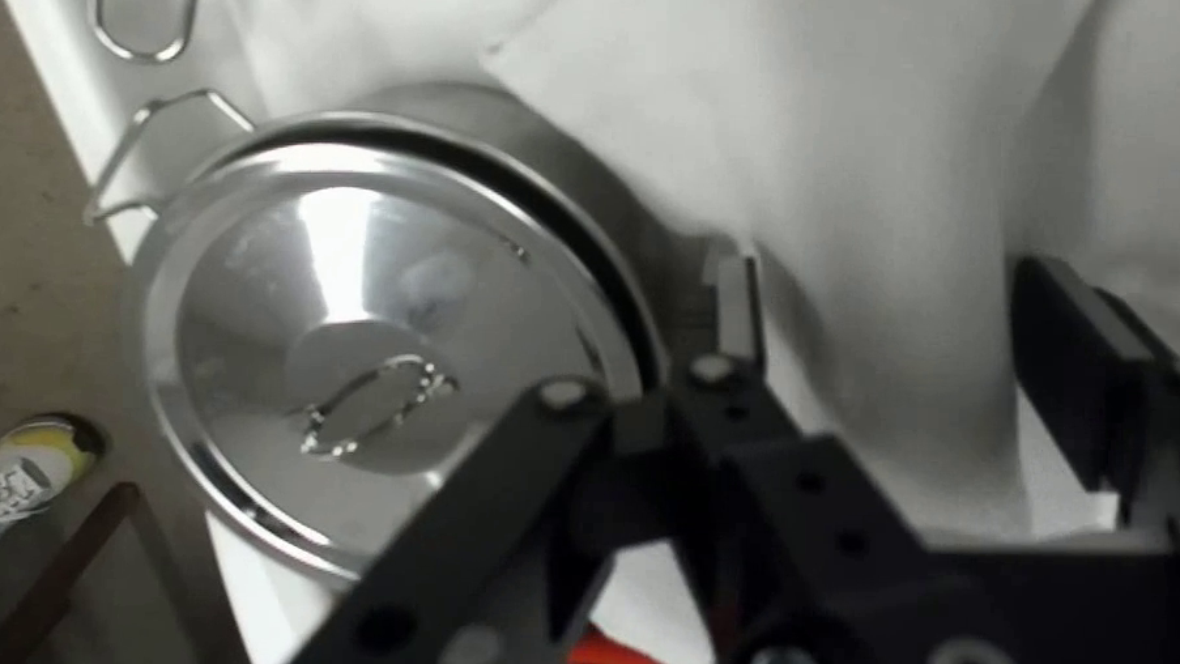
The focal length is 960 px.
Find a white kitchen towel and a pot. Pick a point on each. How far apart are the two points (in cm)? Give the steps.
White kitchen towel: pixel (1170, 148), depth ≈ 17.0 cm
Pot: pixel (403, 259), depth ≈ 17.4 cm
Difference across the image ≈ 13.9 cm
Depth difference = 17.4 - 17.0 = 0.4 cm
Total distance = √(difference across the image² + depth difference²) = √(13.9² + 0.4²) = 13.9 cm
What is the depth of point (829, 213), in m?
0.158
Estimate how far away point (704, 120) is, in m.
0.162
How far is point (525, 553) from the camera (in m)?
0.094
